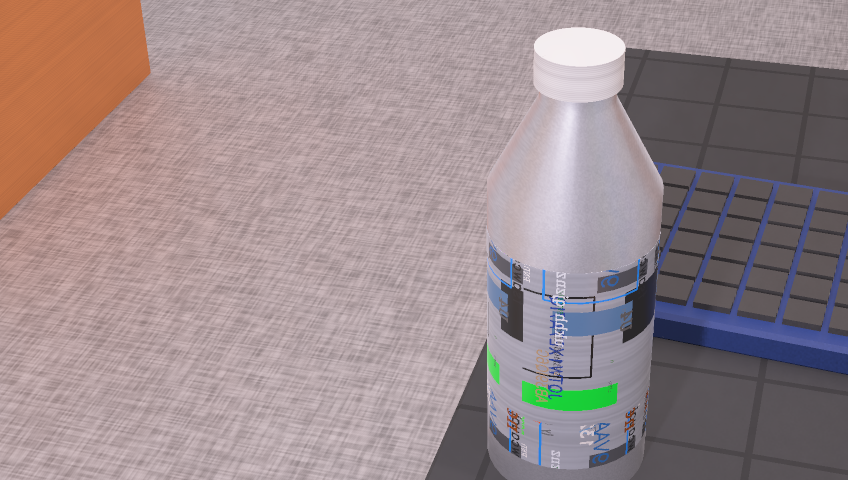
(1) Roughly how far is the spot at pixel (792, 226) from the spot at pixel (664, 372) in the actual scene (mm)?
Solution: 113
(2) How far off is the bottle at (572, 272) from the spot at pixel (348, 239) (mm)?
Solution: 1703
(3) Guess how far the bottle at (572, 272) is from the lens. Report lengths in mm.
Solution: 482
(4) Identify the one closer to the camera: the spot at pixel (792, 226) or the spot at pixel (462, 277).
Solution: spot at pixel (792, 226)
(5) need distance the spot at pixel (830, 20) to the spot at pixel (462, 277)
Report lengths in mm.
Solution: 1138
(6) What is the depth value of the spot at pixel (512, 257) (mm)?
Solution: 491
